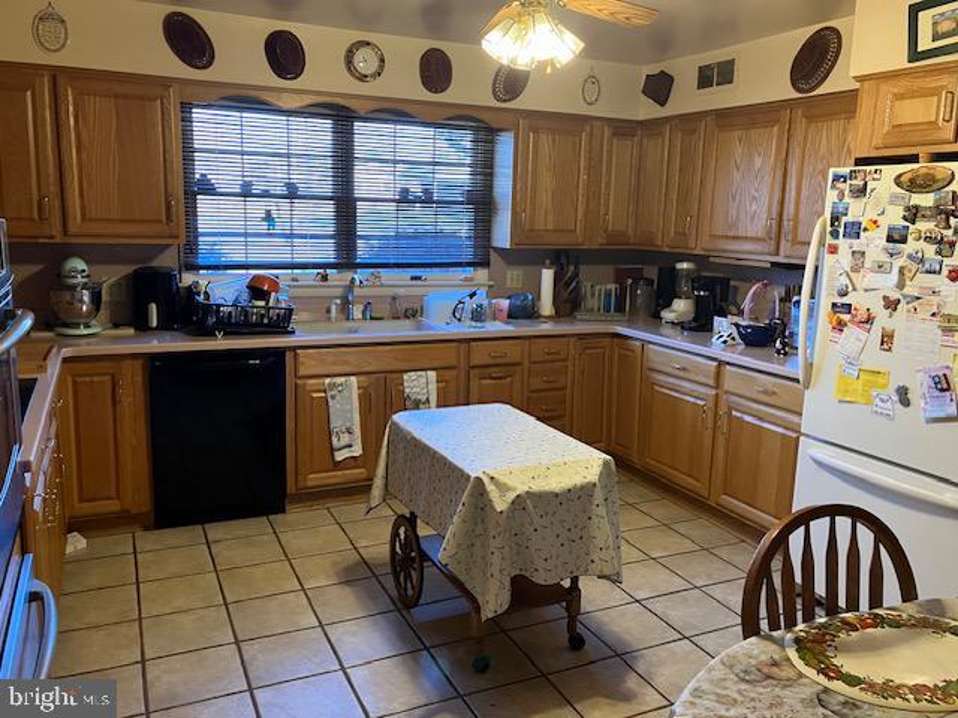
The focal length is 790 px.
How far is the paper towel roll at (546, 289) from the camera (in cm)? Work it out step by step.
Edge pixels: (547, 261), (547, 318)
Real size: about 35.2 cm
Size in the image = 318 - 261 = 57 px
Distance from the camera = focal length * real size / size in the image = 790 * 35.2 / 57 = 487.9 cm
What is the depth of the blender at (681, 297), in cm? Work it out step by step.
Edge pixels: (683, 260), (677, 324)
Real size: about 37.8 cm
Size in the image = sqrt((683 - 677)^2 + (324 - 260)^2) = 64 px
Distance from the camera = focal length * real size / size in the image = 790 * 37.8 / 64 = 466.6 cm
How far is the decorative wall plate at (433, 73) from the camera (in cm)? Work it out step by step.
Edge pixels: (435, 47), (435, 94)
Real size: about 25.5 cm
Size in the image = 94 - 47 = 47 px
Distance from the camera = focal length * real size / size in the image = 790 * 25.5 / 47 = 428.6 cm
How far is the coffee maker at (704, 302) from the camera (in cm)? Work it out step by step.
Edge pixels: (704, 274), (704, 332)
Real size: about 32.7 cm
Size in the image = 332 - 274 = 58 px
Distance from the camera = focal length * real size / size in the image = 790 * 32.7 / 58 = 445.4 cm
